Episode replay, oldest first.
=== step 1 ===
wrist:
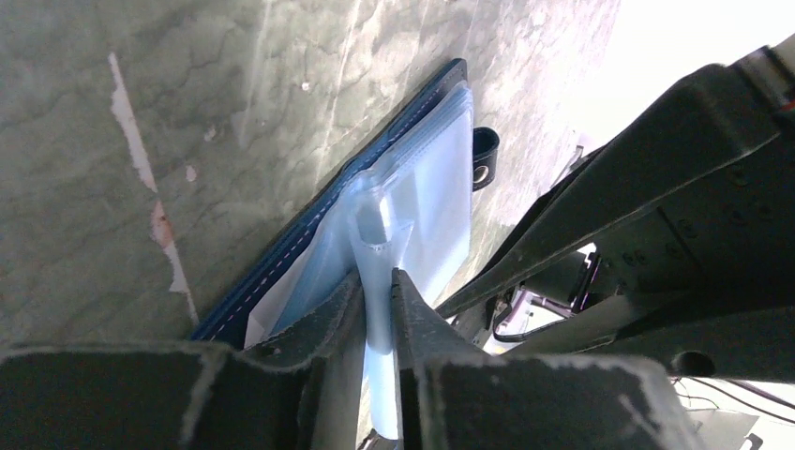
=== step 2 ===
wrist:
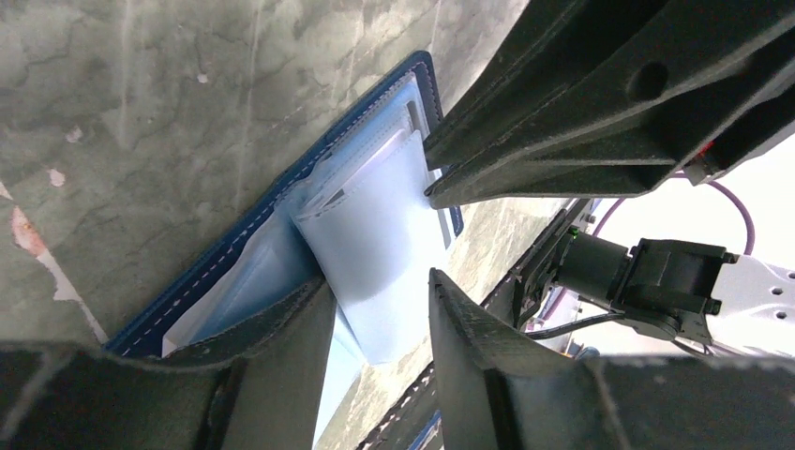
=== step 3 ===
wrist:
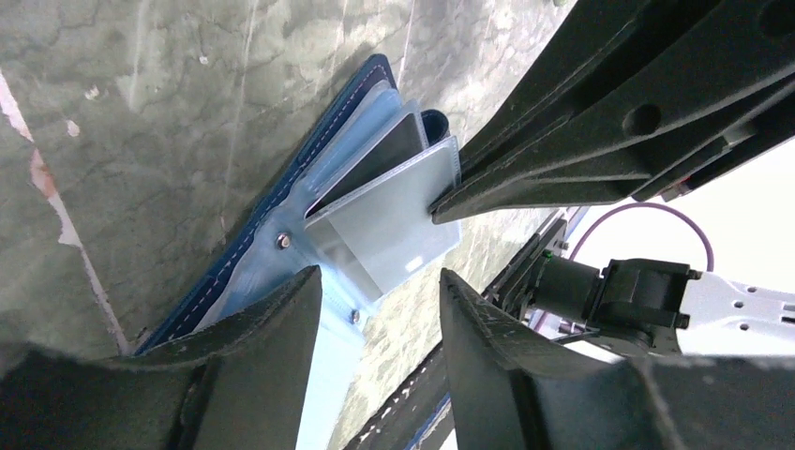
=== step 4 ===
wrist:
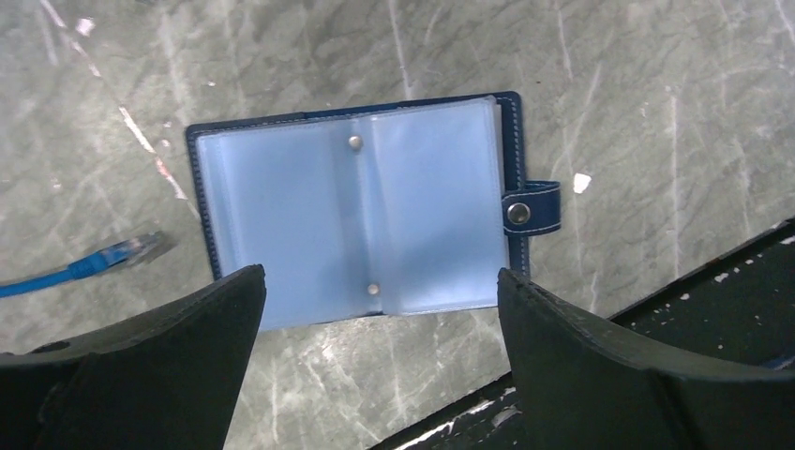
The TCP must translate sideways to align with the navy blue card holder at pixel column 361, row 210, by 1 centimetre to the left.
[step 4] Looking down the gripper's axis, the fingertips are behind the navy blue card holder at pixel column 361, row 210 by 5 centimetres.
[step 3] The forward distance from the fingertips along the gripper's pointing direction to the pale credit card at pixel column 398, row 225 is 2 centimetres.
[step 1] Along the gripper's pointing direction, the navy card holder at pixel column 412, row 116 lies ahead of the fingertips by 4 centimetres.
